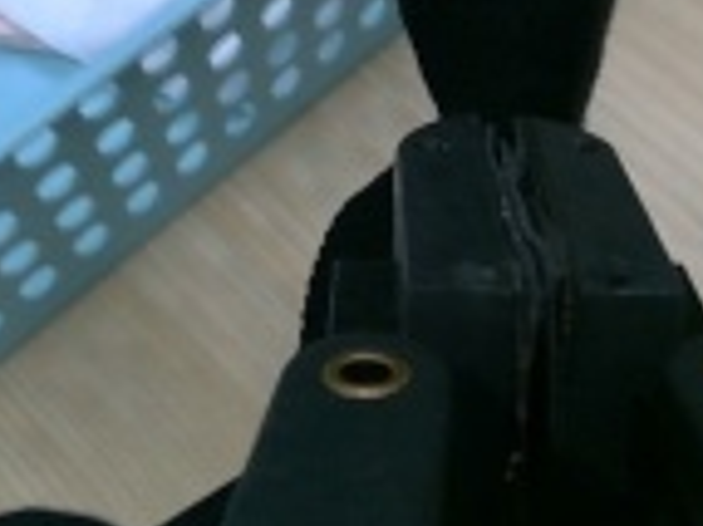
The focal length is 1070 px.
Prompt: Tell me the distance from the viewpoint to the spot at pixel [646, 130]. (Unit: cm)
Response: Close to 28.0 centimetres.

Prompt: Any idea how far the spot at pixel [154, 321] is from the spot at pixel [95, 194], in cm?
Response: Estimated: 4.3 centimetres.

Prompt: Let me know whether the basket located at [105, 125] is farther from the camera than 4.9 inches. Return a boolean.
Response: True

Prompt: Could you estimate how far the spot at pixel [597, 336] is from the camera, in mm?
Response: Estimated at 77 millimetres.

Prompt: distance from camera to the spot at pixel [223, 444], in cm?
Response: Roughly 25.3 centimetres.

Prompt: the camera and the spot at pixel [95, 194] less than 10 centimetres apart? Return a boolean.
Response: False

